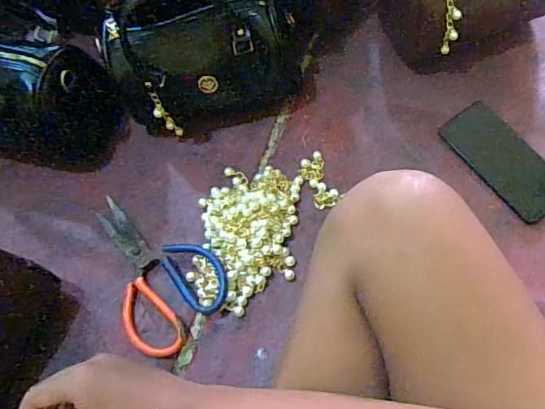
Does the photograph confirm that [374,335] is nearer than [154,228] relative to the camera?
Yes

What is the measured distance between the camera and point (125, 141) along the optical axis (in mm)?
701

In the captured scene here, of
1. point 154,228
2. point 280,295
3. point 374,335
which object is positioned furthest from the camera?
point 154,228

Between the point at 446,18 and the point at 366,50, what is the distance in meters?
0.130

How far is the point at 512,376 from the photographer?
355 mm

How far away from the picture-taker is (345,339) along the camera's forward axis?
41.0cm

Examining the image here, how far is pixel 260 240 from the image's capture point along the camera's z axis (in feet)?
1.954

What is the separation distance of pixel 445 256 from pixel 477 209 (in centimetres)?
25.6

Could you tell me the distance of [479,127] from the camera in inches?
24.88

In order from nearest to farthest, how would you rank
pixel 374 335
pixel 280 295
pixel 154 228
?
pixel 374 335 → pixel 280 295 → pixel 154 228

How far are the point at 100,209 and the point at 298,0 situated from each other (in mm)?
376

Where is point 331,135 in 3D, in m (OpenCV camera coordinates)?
(0.081, -0.092, 0.659)

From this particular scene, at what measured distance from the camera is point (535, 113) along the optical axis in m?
0.631

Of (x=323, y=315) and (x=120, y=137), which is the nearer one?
(x=323, y=315)

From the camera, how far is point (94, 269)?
2.127ft

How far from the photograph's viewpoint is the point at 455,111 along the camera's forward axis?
0.649m

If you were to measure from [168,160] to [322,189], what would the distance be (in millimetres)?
215

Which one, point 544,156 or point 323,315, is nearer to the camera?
point 323,315

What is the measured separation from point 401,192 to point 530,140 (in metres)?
0.329

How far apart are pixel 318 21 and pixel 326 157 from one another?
0.647ft

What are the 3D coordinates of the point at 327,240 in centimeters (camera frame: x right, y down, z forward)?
(4.9, 3.0, 42.7)

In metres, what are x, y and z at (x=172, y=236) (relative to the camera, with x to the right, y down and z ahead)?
(-0.121, 0.039, 0.646)

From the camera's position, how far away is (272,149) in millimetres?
670
